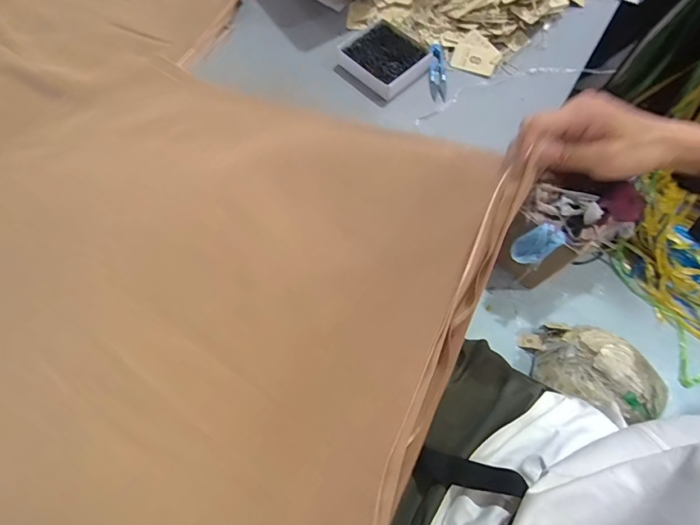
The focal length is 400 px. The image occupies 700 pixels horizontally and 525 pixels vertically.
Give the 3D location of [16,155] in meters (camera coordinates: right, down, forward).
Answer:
(-0.417, -0.134, 0.497)

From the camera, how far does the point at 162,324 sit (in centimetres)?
36.1

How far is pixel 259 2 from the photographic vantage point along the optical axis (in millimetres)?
652

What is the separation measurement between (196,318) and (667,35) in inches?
46.83

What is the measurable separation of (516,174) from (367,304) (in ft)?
0.58

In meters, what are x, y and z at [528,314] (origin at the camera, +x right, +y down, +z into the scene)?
(0.529, 0.154, 1.177)

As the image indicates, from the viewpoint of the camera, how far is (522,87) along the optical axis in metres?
0.59

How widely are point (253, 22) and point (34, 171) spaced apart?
0.39 metres

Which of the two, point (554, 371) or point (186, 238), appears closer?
point (186, 238)

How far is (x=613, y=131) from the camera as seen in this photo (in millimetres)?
330

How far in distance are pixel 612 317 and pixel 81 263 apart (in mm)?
1334

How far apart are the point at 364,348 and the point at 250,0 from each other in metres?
0.60

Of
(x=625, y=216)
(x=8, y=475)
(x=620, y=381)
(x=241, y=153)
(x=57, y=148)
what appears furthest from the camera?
(x=625, y=216)

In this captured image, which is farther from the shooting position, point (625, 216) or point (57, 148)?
point (625, 216)

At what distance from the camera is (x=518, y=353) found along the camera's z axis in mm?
1131

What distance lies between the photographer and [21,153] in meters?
0.50

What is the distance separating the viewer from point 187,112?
50.3 cm

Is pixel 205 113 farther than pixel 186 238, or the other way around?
pixel 205 113

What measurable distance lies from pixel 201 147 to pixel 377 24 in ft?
1.14

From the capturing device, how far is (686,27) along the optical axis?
903 mm

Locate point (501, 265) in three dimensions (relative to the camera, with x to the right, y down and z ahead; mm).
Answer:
(467, 8, 1222)

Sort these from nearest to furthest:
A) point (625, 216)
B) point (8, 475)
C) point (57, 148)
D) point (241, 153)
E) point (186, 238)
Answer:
point (8, 475) → point (186, 238) → point (241, 153) → point (57, 148) → point (625, 216)

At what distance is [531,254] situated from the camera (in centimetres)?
101.9
